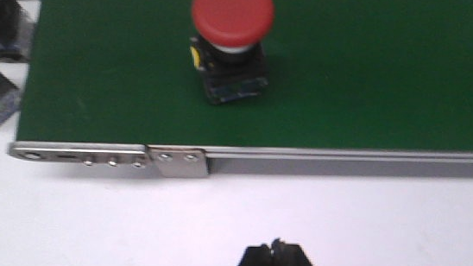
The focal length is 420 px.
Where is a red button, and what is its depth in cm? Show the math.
Location: (231, 17)
Endpoints: (192, 17), (273, 17)
Apparent size = 273 − 192 = 81 px
Actual size ≈ 3.9 cm
Depth = focal length × actual size ÷ apparent size = 420 × 3.9 ÷ 81 = 20.2 cm
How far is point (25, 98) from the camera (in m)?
0.256
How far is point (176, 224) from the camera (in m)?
0.316
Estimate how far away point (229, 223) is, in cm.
32.0
